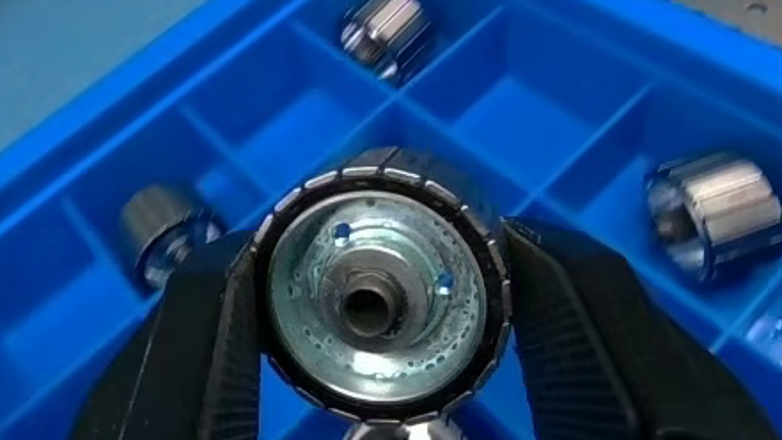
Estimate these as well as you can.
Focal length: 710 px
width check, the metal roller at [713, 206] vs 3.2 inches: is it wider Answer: nope
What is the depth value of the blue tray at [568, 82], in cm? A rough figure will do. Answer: roughly 23 centimeters
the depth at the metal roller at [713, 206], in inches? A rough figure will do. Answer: roughly 7 inches
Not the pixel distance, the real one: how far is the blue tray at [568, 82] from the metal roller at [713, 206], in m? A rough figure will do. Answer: roughly 0.07 meters
